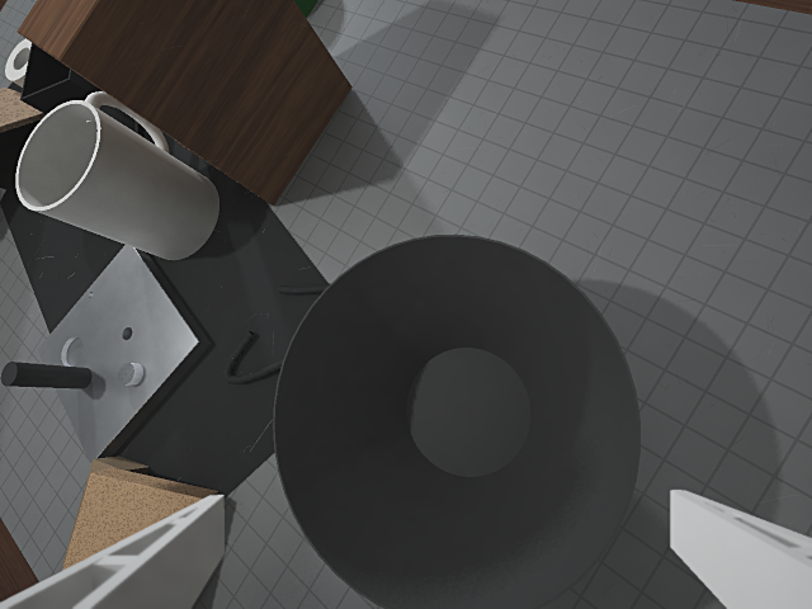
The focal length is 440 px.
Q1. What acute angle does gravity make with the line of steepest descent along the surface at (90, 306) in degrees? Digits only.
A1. 90

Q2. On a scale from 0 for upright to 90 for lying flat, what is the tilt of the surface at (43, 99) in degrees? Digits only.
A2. 1

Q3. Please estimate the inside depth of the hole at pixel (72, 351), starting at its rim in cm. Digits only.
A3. 0.4

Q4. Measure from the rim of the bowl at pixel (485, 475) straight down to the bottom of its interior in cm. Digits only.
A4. 7.8

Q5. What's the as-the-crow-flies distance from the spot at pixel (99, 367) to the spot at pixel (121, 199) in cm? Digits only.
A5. 16.3

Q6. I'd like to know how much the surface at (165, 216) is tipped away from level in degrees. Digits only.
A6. 90

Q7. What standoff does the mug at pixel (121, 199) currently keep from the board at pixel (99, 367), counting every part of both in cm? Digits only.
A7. 0.7

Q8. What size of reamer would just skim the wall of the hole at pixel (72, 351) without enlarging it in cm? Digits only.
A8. 2.9

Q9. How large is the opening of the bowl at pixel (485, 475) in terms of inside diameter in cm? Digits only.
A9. 17.6

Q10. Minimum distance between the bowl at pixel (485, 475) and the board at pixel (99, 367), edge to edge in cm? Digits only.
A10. 15.2

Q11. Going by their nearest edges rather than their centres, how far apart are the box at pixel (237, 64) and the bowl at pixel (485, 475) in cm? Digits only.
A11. 14.8

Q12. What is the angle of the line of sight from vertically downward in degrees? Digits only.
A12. 24

